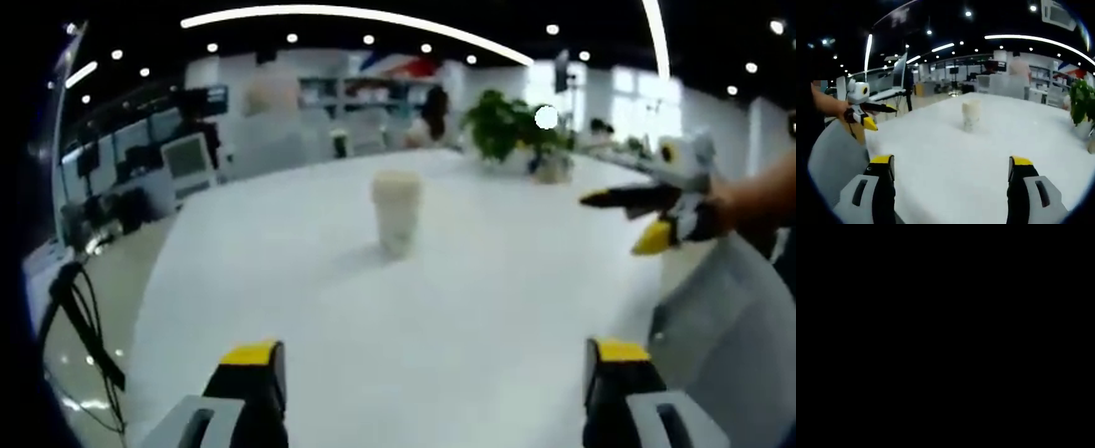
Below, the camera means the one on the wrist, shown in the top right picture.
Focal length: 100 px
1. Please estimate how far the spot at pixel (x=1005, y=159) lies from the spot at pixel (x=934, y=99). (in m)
4.412 meters.
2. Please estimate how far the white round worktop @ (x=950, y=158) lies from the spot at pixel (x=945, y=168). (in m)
0.039 meters.
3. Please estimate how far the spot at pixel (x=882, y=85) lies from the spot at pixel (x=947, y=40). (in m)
4.524 meters.
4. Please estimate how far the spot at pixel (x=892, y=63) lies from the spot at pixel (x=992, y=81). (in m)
6.357 meters.
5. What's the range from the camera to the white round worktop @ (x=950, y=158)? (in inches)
9.9 inches.
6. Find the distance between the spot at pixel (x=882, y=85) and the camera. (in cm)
490.4 centimeters.
